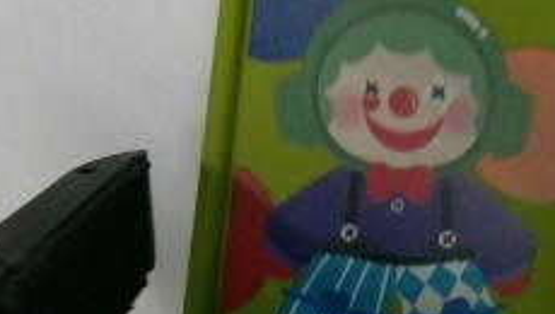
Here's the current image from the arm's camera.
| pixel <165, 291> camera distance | 0.112 m |
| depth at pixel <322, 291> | 0.097 m |
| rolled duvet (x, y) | No rolled duvet visible |
